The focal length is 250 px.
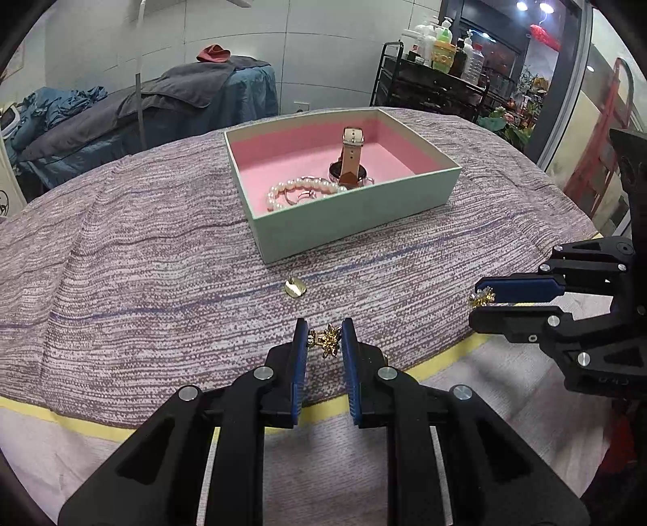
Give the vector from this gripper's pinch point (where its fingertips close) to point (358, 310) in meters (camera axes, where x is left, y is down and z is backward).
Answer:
(-0.024, -0.001, -0.033)

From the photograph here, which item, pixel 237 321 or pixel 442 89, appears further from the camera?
pixel 442 89

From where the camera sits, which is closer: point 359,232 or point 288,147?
point 359,232

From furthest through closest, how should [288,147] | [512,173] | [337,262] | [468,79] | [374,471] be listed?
1. [468,79]
2. [512,173]
3. [288,147]
4. [337,262]
5. [374,471]

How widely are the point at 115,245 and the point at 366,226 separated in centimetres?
23.4

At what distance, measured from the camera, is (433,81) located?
2.006 ft

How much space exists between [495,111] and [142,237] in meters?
2.926

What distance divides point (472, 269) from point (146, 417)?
0.265 metres

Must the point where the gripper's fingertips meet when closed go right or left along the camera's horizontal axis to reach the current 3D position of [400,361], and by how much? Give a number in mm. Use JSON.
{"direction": "right", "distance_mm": 49}

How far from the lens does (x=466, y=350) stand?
5.60 inches

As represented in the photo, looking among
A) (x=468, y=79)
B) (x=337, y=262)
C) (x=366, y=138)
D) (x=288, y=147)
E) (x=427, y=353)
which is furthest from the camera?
(x=468, y=79)

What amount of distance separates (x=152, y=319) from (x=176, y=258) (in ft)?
0.186

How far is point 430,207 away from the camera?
228mm

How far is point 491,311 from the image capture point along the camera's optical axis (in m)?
0.105

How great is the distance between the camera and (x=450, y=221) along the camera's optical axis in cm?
22.2

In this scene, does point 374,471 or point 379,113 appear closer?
point 374,471

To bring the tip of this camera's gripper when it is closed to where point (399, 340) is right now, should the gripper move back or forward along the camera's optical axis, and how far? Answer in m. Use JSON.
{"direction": "forward", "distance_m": 0.019}

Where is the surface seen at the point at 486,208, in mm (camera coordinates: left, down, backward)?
(-187, -61, -236)

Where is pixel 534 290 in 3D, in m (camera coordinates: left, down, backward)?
(-0.121, 0.017, -0.103)

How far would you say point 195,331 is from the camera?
0.470ft

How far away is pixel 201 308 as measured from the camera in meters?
0.155

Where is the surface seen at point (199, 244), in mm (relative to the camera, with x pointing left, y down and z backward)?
(103, -14, -189)

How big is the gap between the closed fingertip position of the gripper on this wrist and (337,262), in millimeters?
67

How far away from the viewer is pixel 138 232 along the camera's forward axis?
0.626 ft

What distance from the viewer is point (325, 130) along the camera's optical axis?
0.270m

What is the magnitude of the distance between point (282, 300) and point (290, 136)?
0.192 meters

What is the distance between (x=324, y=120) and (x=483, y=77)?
816mm
